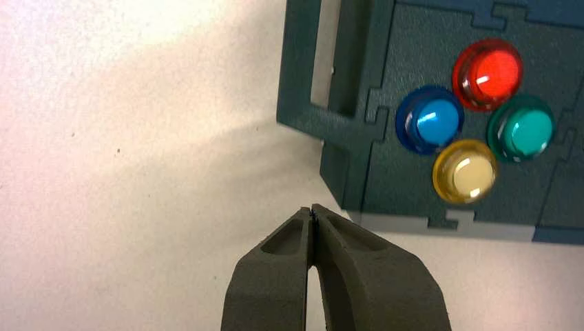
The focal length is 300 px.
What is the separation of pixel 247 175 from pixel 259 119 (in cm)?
4.4

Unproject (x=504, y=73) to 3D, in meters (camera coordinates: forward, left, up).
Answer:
(0.136, -0.098, 0.043)

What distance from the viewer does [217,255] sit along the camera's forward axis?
248 mm

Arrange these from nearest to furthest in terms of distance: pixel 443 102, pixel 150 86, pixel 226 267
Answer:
pixel 443 102, pixel 150 86, pixel 226 267

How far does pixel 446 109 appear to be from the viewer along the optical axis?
0.139 metres

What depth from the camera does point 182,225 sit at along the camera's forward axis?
9.43 inches

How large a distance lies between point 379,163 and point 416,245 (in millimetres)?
144

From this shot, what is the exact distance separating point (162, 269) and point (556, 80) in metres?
0.289

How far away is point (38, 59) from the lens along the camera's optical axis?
0.205 m

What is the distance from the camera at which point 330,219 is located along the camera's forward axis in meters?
0.117

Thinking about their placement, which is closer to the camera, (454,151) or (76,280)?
(454,151)

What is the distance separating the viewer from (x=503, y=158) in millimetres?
153

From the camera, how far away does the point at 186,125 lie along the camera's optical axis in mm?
222

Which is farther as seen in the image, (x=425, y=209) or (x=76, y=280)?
(x=76, y=280)

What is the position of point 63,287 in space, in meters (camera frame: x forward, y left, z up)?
(0.245, 0.189, -0.101)

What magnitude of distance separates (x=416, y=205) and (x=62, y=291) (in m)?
0.284

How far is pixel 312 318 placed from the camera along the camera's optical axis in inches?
10.55

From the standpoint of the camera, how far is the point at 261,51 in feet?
0.699

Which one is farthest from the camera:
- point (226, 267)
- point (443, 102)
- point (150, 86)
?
point (226, 267)

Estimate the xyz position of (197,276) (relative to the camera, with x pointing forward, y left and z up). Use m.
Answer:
(0.251, 0.079, -0.092)

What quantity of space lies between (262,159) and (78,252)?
167 millimetres

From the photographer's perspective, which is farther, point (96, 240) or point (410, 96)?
point (96, 240)

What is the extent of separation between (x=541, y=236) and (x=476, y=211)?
0.143 feet
